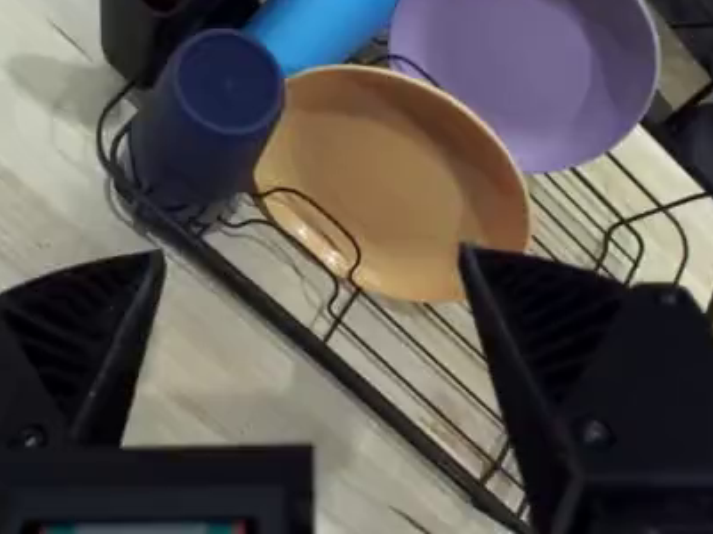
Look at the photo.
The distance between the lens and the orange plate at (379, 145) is 38 centimeters.
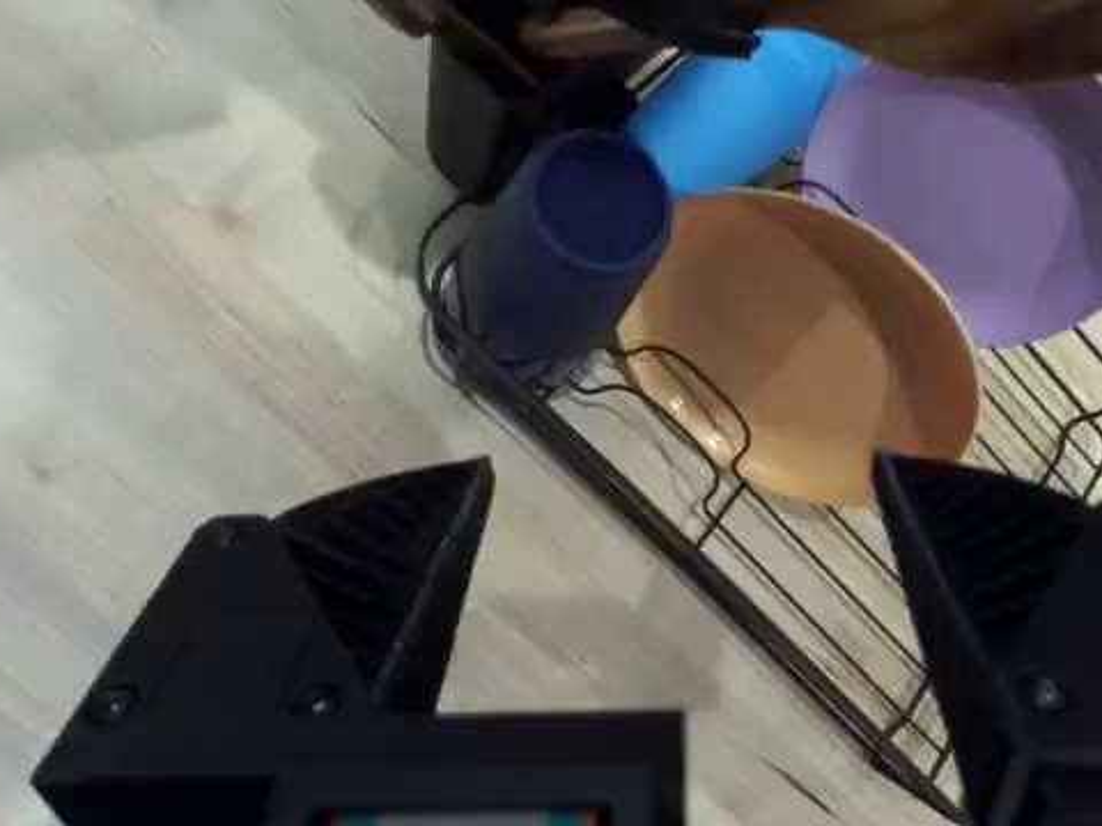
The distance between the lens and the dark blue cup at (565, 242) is 27 centimeters.
